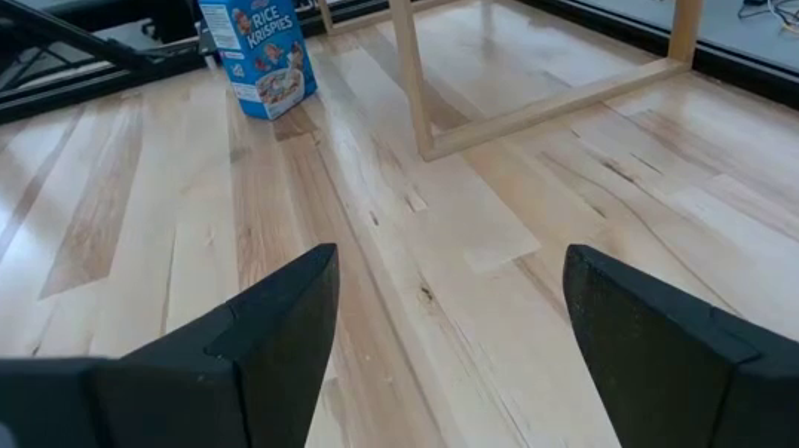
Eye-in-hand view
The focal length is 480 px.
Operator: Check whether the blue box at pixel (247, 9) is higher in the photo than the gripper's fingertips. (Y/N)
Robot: Y
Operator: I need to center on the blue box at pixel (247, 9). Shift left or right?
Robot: left
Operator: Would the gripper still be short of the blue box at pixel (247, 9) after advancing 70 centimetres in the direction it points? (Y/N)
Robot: N
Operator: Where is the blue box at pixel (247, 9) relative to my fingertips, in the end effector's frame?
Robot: left by 15.7 centimetres, up by 5.3 centimetres and forward by 36.7 centimetres
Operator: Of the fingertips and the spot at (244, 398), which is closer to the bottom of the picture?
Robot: the spot at (244, 398)
